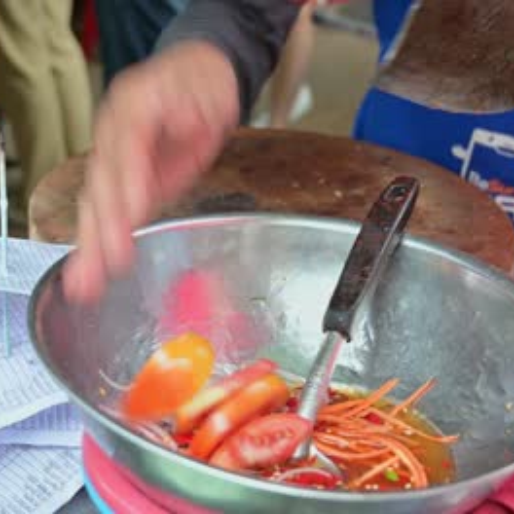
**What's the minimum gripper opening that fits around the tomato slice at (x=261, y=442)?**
Around 27 millimeters

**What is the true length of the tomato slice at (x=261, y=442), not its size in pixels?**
Around 60 millimeters

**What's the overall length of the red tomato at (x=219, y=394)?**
Around 68 millimeters

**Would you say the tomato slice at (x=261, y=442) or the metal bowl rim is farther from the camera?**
The metal bowl rim

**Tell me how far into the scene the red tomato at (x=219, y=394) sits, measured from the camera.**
Around 921 millimeters

